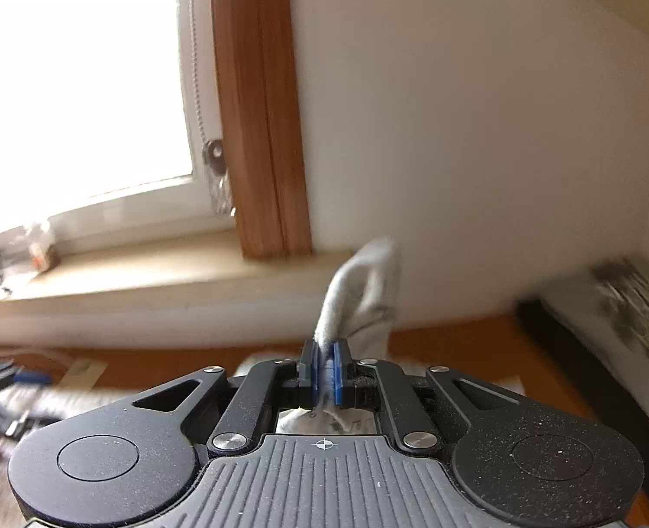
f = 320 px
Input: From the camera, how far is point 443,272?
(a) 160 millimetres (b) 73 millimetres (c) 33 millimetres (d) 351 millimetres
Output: (d)
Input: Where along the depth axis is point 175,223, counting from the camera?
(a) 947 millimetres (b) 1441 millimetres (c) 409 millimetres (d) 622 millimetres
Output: (c)
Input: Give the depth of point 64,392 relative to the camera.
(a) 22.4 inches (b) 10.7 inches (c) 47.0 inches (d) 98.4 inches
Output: (b)
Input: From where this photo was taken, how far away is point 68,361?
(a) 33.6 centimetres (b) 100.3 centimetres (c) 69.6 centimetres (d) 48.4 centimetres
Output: (a)
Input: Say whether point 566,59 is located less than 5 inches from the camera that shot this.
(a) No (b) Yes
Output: (a)
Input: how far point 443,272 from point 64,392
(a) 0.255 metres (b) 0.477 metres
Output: (b)
